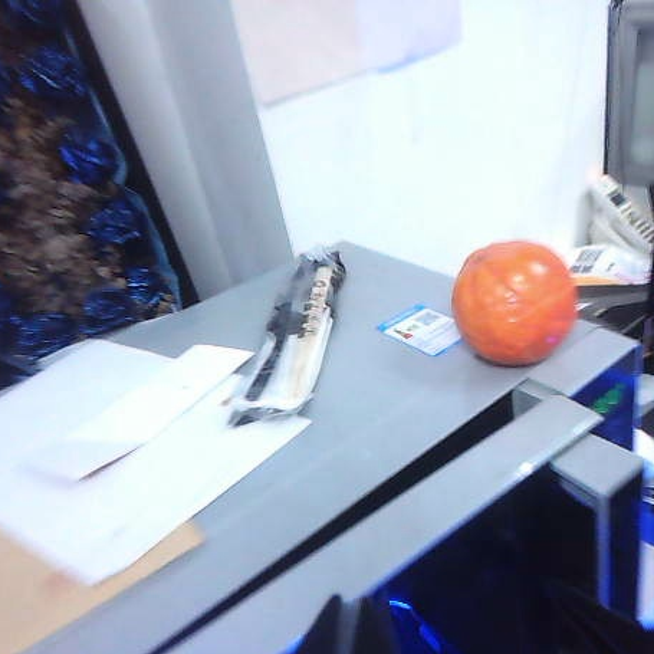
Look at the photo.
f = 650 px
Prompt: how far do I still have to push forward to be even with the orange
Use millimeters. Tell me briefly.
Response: For the fingertips to be even with the orange, the arm must advance 270 mm.

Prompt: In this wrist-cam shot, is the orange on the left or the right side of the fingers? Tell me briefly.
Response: Compared with the jaws, the orange is off to the right.

